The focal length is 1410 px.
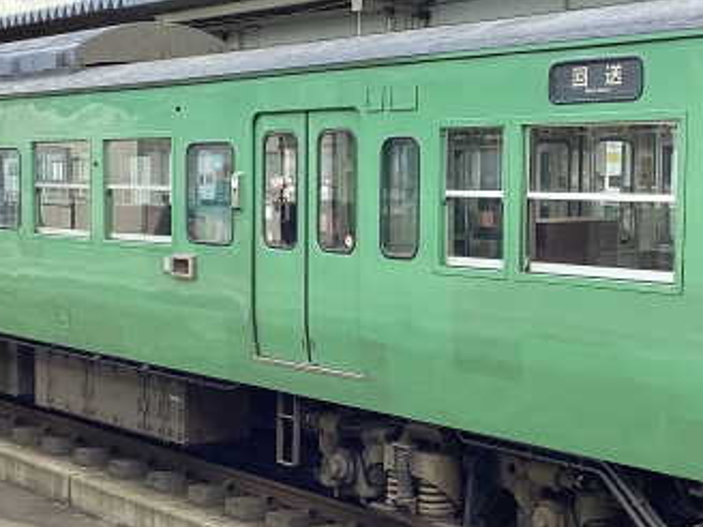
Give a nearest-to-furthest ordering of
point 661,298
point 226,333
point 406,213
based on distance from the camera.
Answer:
1. point 661,298
2. point 406,213
3. point 226,333

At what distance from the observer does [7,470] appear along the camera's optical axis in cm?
1310

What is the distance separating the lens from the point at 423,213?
8.47 m

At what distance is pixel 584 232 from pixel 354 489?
3.40 m

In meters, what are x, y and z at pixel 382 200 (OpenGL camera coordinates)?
(0.19, 0.39, -8.82)

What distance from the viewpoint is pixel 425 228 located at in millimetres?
8445

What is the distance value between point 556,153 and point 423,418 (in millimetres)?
1902

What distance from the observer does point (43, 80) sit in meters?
12.7

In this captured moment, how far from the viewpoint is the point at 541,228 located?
7.66 meters

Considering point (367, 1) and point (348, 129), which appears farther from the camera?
point (367, 1)

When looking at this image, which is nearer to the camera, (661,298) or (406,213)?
(661,298)

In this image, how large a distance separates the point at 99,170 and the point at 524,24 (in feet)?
15.9

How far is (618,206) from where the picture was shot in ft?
23.7

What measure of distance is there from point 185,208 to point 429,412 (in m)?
3.12

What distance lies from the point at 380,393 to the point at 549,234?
1.80 metres

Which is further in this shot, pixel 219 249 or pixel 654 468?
pixel 219 249

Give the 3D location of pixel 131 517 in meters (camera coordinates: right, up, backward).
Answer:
(-1.77, -2.05, -11.33)

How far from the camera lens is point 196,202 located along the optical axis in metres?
10.6

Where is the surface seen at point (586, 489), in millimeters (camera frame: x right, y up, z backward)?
(1333, -1285, -7971)

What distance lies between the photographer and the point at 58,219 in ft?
40.3

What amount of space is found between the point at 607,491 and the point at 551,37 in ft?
8.38

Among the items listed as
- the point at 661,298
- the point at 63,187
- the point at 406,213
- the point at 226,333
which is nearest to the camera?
the point at 661,298

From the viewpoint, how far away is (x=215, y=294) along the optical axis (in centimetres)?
1036
